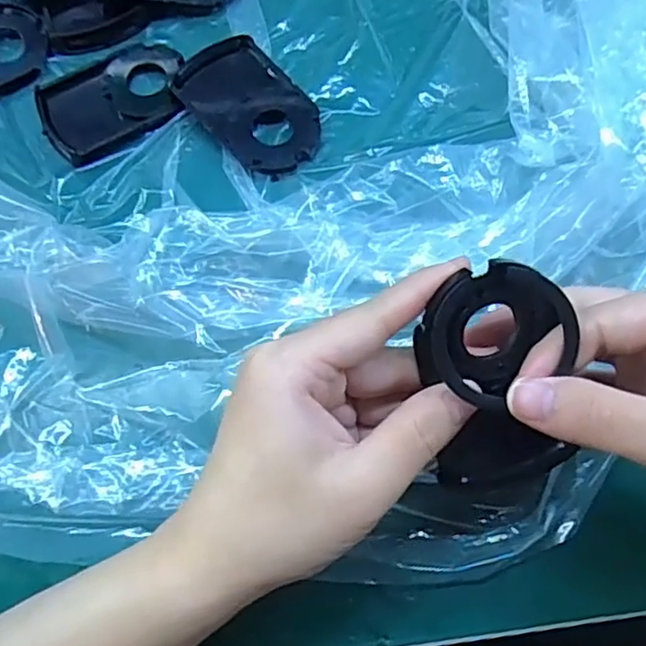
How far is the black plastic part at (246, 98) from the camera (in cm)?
35.3
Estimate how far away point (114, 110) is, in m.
0.358
